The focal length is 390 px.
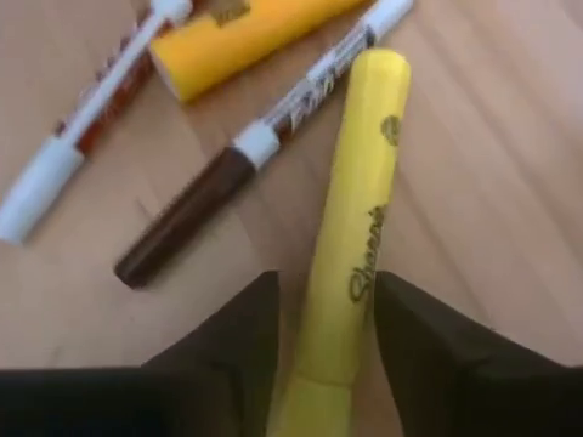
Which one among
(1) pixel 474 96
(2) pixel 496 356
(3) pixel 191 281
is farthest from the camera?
(1) pixel 474 96

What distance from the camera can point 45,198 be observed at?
11.0 cm

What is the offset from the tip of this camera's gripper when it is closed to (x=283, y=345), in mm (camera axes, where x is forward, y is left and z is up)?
(2, 13, -16)

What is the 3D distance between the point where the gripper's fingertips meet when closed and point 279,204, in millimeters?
30

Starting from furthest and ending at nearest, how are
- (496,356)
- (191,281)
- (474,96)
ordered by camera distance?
(474,96) → (191,281) → (496,356)

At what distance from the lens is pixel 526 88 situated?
138 millimetres

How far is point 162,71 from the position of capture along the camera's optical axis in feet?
0.381

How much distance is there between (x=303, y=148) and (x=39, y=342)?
0.093 m

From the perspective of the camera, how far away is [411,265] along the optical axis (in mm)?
120

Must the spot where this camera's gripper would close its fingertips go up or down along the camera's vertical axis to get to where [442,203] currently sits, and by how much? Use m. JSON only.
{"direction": "up", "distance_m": 0.024}

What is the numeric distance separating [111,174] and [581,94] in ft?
0.532

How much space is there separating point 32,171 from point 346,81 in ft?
0.320

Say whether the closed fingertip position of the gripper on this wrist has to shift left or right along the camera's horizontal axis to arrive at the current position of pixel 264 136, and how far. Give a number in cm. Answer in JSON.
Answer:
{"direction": "left", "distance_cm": 1.9}

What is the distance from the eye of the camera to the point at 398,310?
0.087m

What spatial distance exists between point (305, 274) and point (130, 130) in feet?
0.227

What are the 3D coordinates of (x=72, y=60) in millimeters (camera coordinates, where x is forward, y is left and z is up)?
(126, 70, 50)

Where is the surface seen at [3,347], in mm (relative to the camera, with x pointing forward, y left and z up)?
(105, 77, -34)

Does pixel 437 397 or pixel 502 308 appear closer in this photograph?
pixel 437 397

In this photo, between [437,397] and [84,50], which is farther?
[84,50]

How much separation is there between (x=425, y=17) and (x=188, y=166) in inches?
3.92

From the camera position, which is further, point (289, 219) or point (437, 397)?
point (289, 219)

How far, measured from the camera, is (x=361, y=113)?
11.1cm

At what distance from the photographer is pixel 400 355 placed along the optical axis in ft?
0.285

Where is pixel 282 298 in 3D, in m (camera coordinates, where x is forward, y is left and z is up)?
(0.114, 0.003, -0.023)

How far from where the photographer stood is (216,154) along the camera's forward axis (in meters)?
0.122

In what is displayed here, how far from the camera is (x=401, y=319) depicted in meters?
0.085

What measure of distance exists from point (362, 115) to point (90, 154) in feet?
0.266
